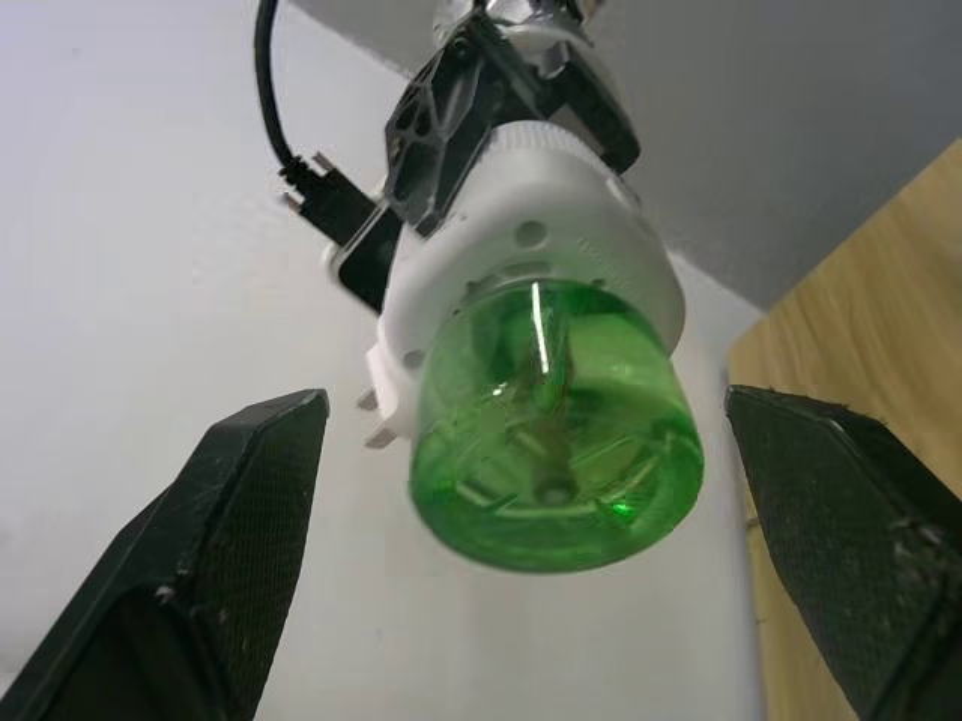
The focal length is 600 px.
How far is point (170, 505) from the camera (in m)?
0.065
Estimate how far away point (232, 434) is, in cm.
7.6
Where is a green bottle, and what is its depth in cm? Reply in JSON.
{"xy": [559, 461], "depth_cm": 9.1}
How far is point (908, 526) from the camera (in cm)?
6.1
